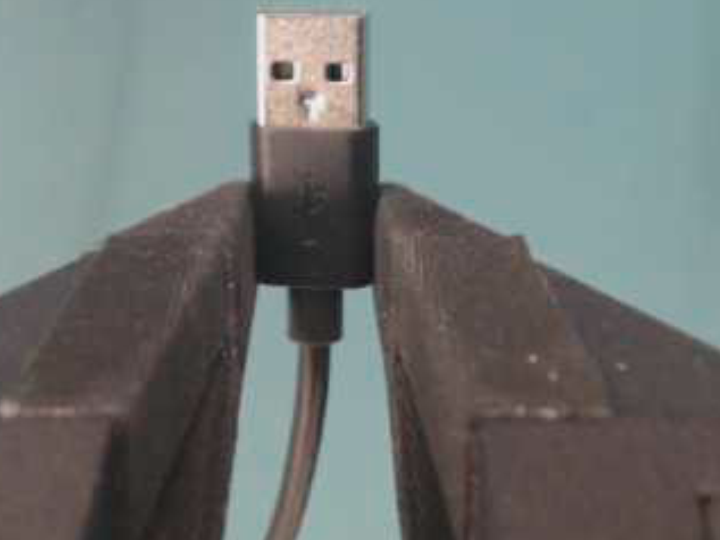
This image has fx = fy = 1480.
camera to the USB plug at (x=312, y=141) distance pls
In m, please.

0.152 m

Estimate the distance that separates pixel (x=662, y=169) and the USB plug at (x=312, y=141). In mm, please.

130 mm

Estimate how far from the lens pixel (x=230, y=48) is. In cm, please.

25.8 cm

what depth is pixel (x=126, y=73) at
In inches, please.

10.1 in

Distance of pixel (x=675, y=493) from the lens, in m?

0.075 m

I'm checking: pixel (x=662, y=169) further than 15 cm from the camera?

yes

